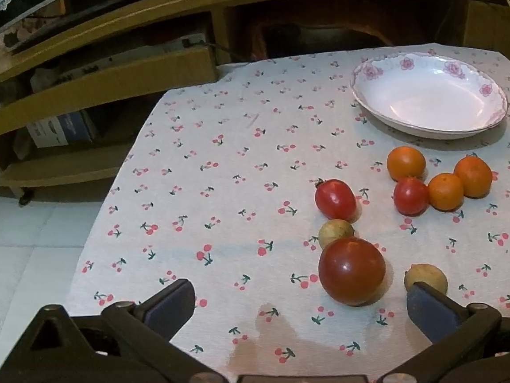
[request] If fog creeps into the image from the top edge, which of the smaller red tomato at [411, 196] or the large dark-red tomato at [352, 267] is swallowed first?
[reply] the smaller red tomato
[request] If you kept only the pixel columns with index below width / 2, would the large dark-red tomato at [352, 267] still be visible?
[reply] no
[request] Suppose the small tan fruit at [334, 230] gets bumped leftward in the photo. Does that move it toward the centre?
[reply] yes
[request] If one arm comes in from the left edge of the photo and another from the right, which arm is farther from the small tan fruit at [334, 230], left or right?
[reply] left
